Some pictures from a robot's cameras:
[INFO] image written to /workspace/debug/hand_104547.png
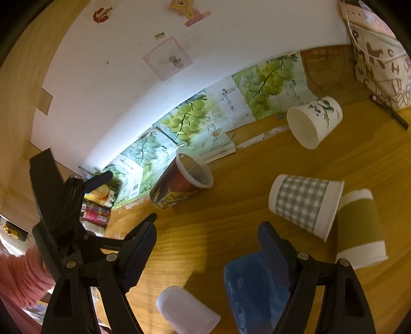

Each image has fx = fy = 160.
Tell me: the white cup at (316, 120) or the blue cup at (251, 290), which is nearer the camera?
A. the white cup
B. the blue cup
B

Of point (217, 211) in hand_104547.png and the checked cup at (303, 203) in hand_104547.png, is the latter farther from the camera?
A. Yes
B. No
B

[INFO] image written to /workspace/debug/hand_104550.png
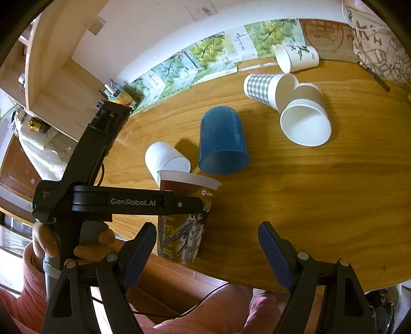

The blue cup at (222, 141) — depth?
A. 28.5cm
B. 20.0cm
B

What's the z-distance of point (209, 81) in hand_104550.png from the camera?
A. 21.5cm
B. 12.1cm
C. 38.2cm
C

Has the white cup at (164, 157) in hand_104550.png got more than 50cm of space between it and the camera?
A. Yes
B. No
B

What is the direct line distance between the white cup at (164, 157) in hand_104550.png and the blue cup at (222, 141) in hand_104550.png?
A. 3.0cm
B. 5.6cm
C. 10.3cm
C

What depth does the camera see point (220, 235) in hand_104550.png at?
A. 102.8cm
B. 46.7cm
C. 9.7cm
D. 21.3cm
D

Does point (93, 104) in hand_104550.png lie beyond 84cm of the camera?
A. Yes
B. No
B

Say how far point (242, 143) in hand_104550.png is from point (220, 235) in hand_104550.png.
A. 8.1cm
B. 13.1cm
B

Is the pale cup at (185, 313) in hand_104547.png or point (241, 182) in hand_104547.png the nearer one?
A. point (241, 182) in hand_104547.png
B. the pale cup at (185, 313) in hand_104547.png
B

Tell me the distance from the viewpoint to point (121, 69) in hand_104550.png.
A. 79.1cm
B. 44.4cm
B

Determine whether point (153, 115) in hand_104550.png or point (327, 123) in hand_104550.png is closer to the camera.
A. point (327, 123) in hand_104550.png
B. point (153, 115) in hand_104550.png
A

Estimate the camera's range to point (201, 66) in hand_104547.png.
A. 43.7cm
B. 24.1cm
B

